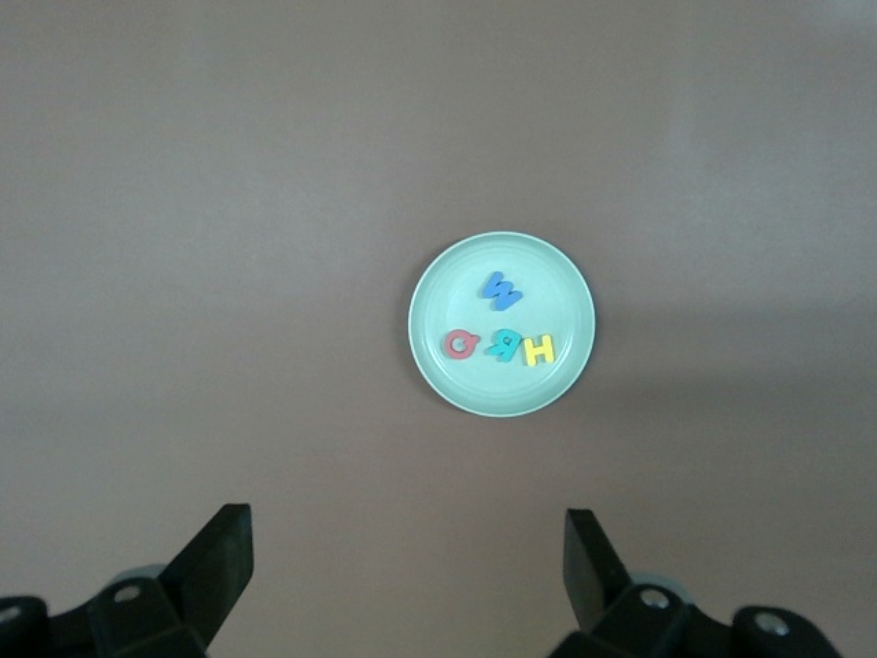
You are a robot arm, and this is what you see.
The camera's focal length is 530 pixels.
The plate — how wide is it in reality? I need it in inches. 8 in.
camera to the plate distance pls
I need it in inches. 23 in.
